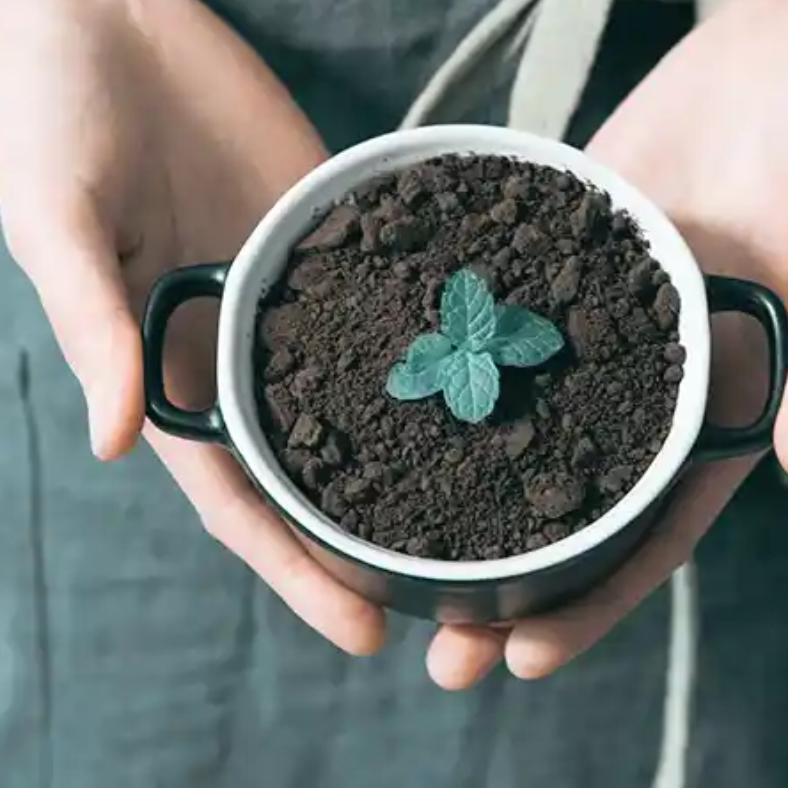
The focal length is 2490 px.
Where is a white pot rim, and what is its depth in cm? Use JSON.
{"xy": [302, 219], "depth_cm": 62.4}
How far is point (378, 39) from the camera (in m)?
0.687
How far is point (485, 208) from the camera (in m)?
0.631
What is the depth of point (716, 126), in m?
0.656
